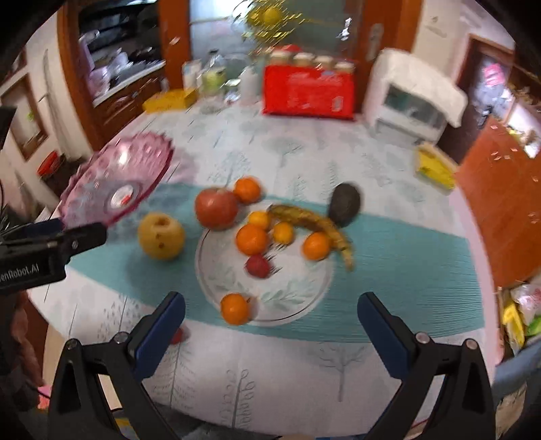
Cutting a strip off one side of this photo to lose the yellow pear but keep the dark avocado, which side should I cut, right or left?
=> left
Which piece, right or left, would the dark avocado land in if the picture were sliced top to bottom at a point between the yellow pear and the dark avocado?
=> right
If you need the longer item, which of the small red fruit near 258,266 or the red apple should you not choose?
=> the small red fruit
